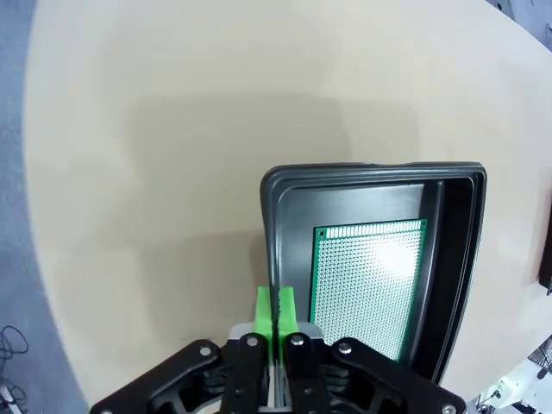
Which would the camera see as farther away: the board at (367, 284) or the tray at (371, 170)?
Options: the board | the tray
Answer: the board
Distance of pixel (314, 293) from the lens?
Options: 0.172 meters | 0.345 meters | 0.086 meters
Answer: 0.172 meters
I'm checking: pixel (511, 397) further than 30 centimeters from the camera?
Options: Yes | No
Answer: Yes
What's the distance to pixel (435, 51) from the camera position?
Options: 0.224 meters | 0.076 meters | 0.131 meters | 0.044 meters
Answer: 0.224 meters
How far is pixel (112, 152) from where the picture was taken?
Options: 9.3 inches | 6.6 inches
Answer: 6.6 inches
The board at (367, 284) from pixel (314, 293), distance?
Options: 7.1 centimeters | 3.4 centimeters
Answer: 3.4 centimeters
